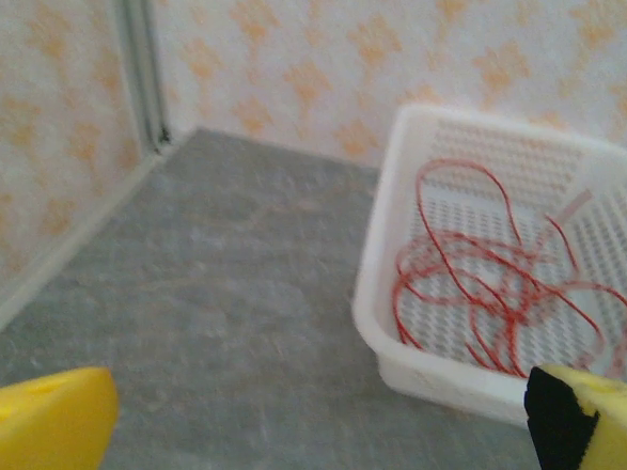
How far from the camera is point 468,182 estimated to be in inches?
20.34

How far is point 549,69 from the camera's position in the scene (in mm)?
442

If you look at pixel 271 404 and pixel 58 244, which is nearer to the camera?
pixel 271 404

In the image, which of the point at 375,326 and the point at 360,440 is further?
the point at 360,440

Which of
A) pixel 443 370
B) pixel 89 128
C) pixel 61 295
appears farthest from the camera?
pixel 89 128

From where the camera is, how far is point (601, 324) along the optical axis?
0.39m

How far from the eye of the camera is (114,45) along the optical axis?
50.1 cm

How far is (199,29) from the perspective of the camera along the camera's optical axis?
511mm

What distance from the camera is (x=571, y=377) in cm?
8.2

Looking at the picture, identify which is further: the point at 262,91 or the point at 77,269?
the point at 262,91

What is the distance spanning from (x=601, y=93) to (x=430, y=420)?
0.38 m

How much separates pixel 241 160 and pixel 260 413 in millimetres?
334

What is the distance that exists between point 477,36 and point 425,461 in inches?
16.07

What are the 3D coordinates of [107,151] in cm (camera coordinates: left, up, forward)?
(26.7, 10.9, 54.0)

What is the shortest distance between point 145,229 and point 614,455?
0.44 metres

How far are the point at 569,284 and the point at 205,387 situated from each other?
374 mm

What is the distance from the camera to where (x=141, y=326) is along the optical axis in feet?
1.18

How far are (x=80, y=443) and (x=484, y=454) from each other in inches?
12.28

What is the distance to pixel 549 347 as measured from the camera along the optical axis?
0.38 m

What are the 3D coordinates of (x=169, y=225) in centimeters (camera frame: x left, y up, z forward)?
(15.5, 1.0, 45.1)

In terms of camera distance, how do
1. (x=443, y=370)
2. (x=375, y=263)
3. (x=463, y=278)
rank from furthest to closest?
(x=463, y=278)
(x=375, y=263)
(x=443, y=370)

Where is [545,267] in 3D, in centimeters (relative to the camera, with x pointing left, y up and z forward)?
(-25.0, -3.5, 45.2)

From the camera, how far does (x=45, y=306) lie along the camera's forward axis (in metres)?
0.36
